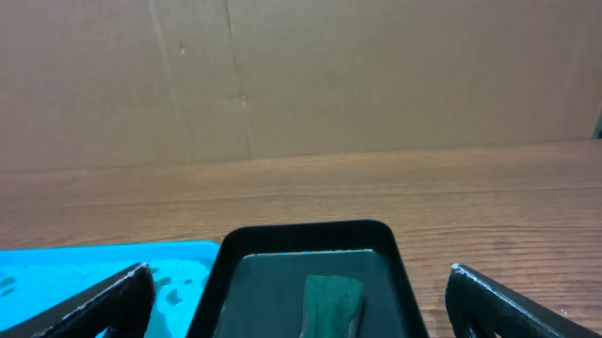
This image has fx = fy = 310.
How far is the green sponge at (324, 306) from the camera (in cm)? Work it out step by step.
Physical span ≈ 5.3 cm
Endpoints: (304, 305), (361, 310)
Apparent span = √((361 - 304)² + (310 - 305)²) = 57 px
Distance from the camera = focal length × physical span / apparent span = 310 × 5.3 / 57 = 28.8 cm
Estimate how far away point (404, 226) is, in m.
0.40
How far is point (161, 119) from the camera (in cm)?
63.7
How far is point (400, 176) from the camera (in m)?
0.52
